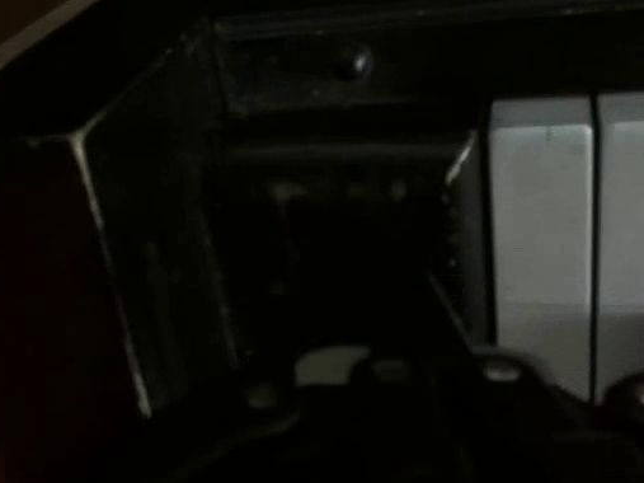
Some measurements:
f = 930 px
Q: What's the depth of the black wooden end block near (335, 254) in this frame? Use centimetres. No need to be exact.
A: 23 centimetres
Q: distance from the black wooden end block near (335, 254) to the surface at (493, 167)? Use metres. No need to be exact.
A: 0.04 metres
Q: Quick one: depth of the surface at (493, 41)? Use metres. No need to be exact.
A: 0.22 metres
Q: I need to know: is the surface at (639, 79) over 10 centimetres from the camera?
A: Yes
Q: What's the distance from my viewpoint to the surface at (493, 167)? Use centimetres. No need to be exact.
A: 22 centimetres
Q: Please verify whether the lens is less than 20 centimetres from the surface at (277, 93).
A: No
